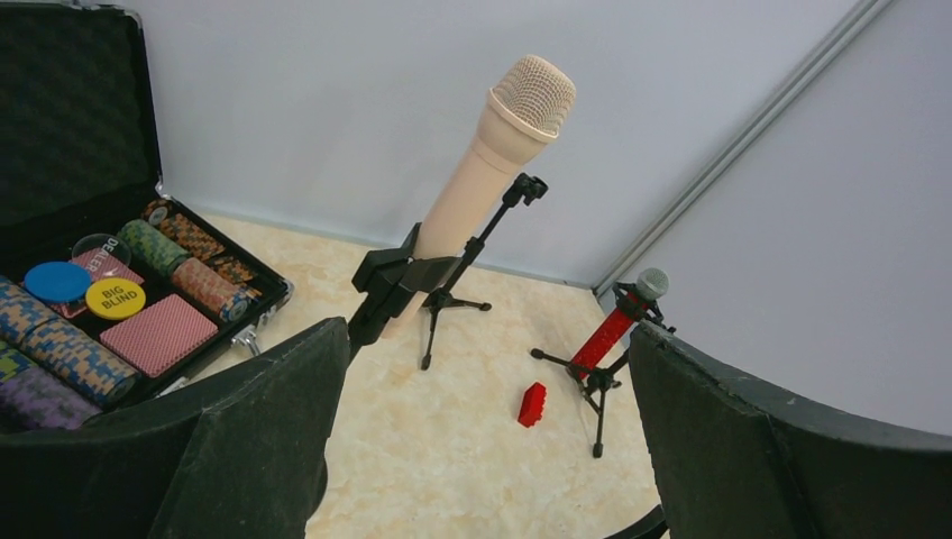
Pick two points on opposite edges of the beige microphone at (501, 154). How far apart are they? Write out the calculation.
Actual size ~ 14.0 cm
Endpoints: (450, 255), (548, 63)
Size in the image = sqrt((548 - 450)**2 + (255 - 63)**2) = 216 px
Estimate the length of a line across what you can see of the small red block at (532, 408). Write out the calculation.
Actual size ~ 6.8 cm
Endpoints: (527, 427), (539, 383)
Size in the image = sqrt((539 - 527)**2 + (427 - 383)**2) = 46 px
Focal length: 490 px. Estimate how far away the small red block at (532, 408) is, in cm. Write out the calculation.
Depth = focal length * actual size / size in the image = 490 * 6.8 / 46 = 72.4 cm
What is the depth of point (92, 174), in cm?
53.3
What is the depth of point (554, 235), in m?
1.00
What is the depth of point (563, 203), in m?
0.94
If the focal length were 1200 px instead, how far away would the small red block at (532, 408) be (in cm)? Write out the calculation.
Depth = focal length * actual size / size in the image = 1200 * 6.8 / 46 = 177.4 cm
